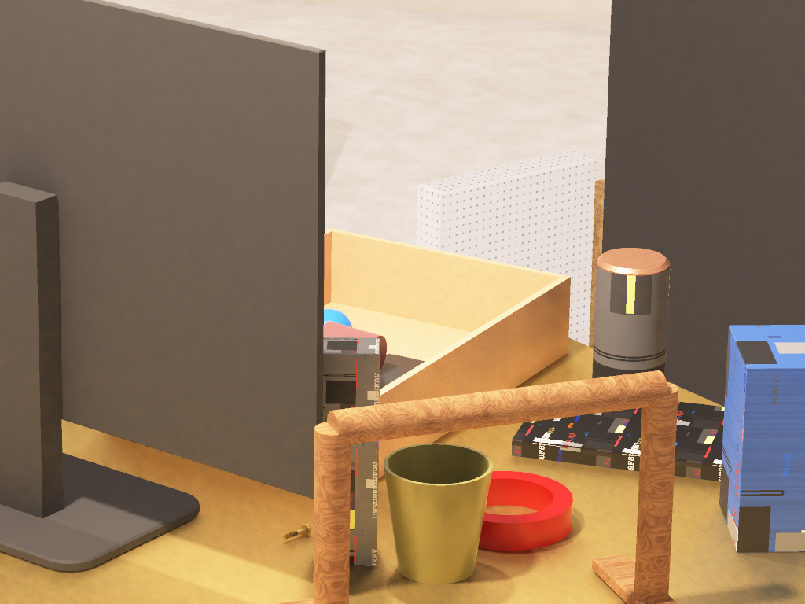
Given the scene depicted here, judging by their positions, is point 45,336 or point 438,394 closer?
point 45,336

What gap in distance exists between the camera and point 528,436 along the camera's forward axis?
290.1 centimetres

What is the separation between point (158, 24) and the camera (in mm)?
2547

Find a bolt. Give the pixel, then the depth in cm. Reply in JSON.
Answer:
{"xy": [303, 530], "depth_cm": 272.9}

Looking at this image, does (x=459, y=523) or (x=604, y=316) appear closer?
(x=459, y=523)

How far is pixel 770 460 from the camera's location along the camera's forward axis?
2689 millimetres

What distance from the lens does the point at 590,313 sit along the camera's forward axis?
190.72 inches

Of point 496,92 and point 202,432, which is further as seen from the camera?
point 496,92

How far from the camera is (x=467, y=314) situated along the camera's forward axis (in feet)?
10.401

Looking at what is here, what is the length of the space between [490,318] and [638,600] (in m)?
0.608

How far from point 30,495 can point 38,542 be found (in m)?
0.058

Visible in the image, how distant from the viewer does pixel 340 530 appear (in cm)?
247.7

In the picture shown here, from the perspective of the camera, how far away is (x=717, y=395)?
3.570 m

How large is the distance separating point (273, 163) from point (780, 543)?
53.8cm

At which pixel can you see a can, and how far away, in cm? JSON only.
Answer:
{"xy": [630, 312], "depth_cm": 300.1}

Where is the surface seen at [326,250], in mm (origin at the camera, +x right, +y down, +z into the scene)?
(-72, -49, 3218)

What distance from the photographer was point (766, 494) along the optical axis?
2.699m

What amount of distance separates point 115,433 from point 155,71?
31.2 centimetres

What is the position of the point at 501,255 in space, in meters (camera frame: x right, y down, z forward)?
(0.138, -0.065, 4.674)
